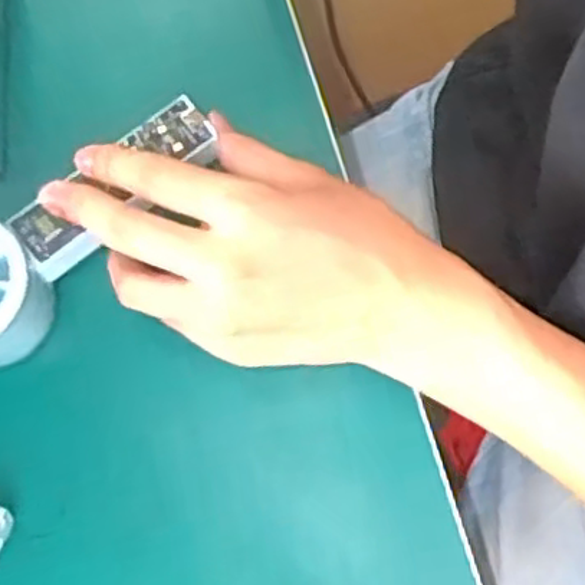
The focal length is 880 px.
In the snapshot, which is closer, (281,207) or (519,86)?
(281,207)

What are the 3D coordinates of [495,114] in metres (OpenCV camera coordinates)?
(0.125, -0.110, 0.529)

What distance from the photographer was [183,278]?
35.1 cm

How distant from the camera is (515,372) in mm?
350

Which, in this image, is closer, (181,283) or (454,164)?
(181,283)

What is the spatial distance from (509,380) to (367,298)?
0.067 metres

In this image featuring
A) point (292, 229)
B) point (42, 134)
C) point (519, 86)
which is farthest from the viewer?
point (519, 86)

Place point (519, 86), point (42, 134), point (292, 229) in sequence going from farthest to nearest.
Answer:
point (519, 86) → point (42, 134) → point (292, 229)

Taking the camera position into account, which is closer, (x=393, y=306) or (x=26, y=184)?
(x=393, y=306)

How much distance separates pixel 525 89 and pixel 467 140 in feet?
0.152

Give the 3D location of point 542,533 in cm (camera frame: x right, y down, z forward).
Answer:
(14.4, 13.8, 50.6)

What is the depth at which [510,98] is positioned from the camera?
52.6 centimetres

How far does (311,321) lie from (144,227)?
2.99 inches

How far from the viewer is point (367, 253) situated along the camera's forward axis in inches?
13.58

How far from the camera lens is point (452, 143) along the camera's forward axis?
53.6 cm

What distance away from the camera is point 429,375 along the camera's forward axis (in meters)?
0.364

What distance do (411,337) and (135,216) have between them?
0.122 m

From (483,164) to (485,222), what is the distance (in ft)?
0.119

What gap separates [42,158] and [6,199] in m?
0.027

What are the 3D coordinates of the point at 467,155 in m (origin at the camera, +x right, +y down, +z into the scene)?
(0.109, -0.085, 0.533)

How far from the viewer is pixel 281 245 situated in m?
0.334

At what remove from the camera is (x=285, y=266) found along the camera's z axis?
1.101ft

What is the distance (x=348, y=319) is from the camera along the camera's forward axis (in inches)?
13.99
